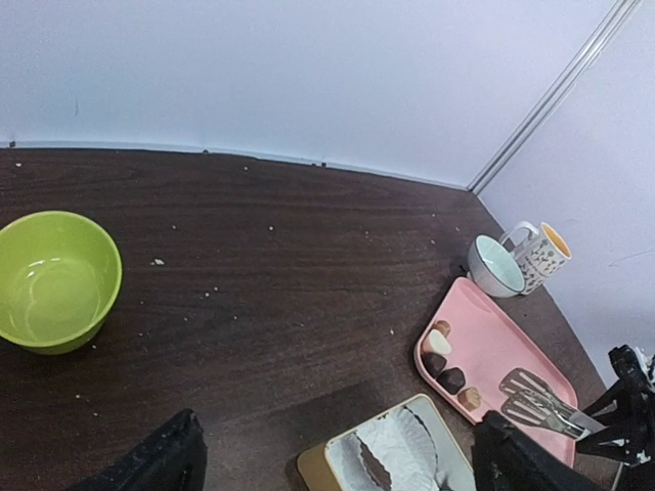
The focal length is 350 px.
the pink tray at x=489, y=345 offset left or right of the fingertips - 21cm to the right
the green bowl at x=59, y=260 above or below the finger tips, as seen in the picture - above
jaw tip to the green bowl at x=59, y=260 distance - 26cm
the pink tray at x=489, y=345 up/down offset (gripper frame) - 21cm down
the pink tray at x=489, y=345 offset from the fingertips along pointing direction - 29cm
